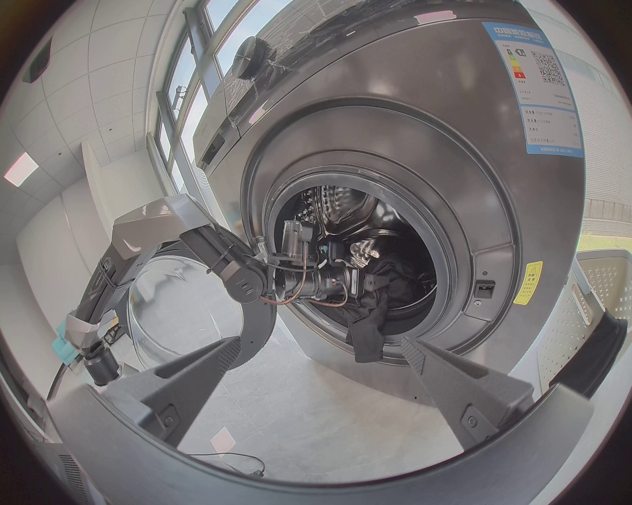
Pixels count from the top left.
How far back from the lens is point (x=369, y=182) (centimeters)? 15.8 centimetres or so.
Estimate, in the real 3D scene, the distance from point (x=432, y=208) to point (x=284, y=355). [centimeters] roughly 77.7 centimetres
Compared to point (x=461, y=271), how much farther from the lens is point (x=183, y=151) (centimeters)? Just about 164.2 centimetres.
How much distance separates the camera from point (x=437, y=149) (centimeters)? Looks like 10.9 centimetres.
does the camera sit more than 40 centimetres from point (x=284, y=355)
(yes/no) yes
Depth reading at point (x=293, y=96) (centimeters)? It's about 14.1 centimetres away.
